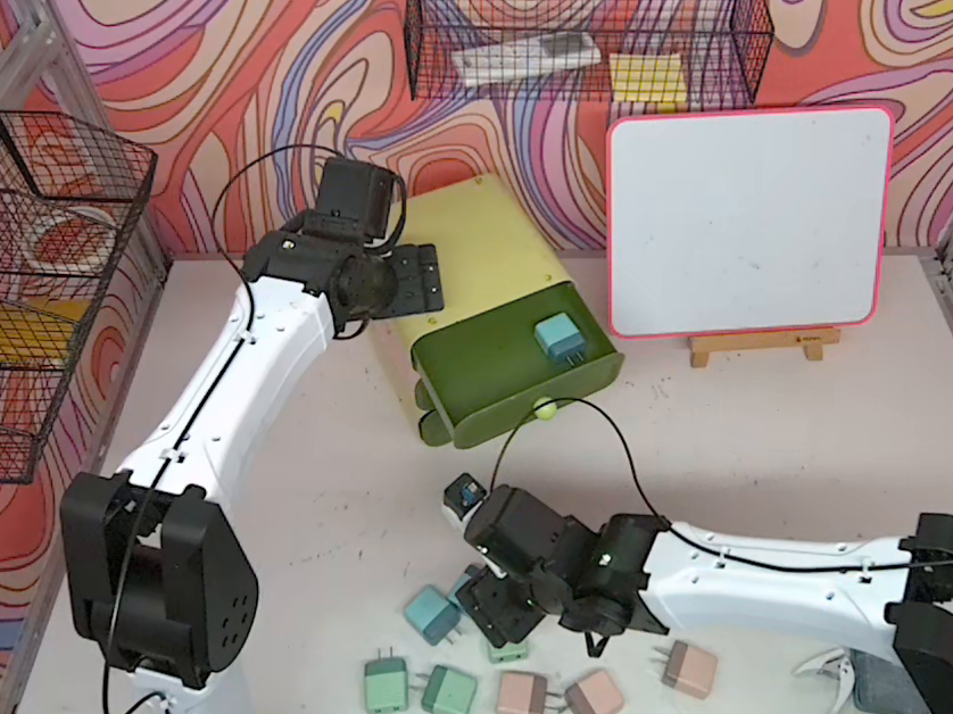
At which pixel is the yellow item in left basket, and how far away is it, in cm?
(31, 334), 72.9 cm
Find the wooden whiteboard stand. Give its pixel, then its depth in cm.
(814, 338), 106.2 cm
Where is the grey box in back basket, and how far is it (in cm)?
(532, 57), 90.8 cm
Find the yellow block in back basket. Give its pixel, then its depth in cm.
(668, 90), 84.4 cm
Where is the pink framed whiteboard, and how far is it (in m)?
(721, 221), 1.023 m
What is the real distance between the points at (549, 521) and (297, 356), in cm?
23.5
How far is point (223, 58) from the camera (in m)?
1.022
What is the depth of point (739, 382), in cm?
109.6
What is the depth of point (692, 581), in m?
0.565
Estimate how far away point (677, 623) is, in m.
0.588
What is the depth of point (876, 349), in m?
1.103
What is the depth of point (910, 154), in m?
1.137
